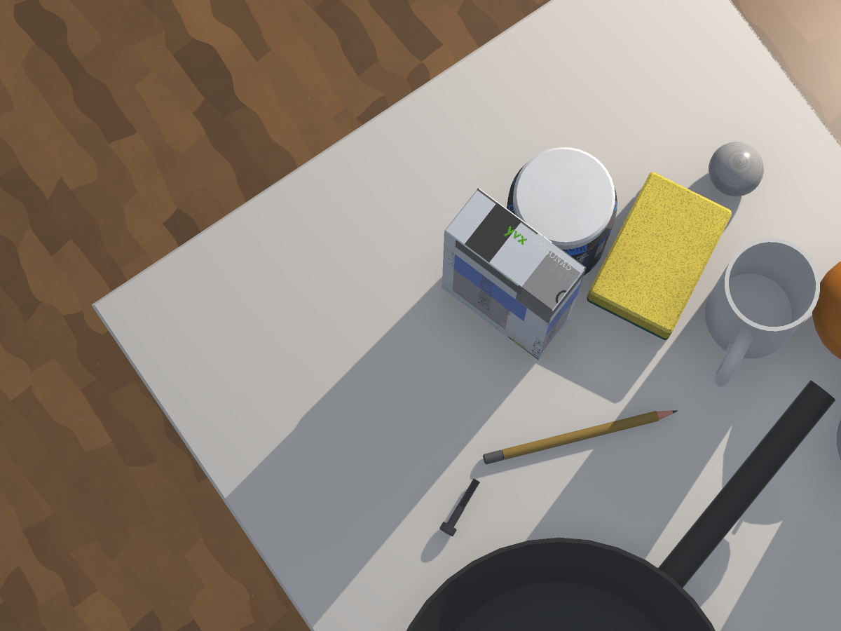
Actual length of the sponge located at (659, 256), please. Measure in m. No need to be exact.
about 0.1 metres
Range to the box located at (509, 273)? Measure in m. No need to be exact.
about 1.4 metres
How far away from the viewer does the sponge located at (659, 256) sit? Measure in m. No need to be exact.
about 1.5 metres
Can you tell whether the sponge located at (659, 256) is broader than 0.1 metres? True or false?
false
